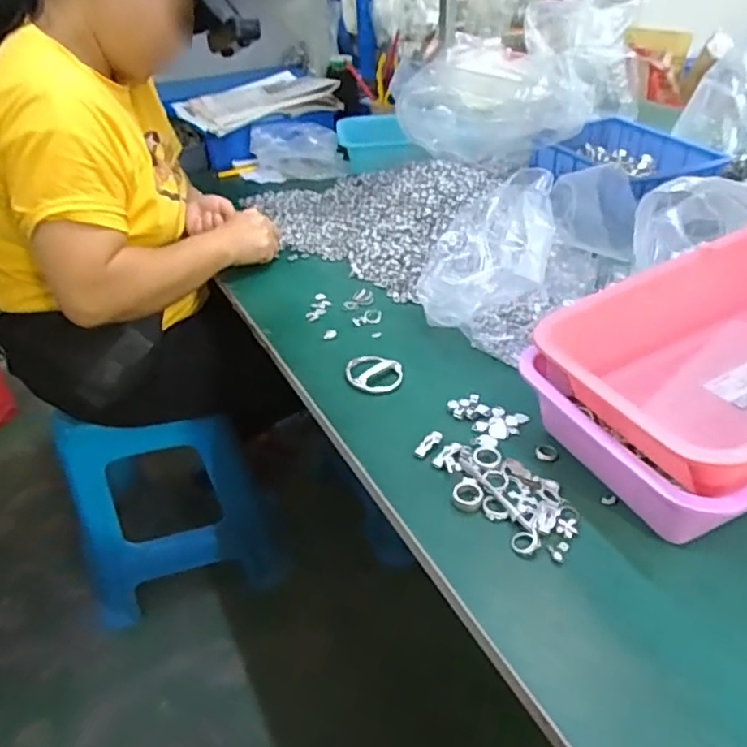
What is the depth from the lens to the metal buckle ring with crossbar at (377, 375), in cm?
67.4
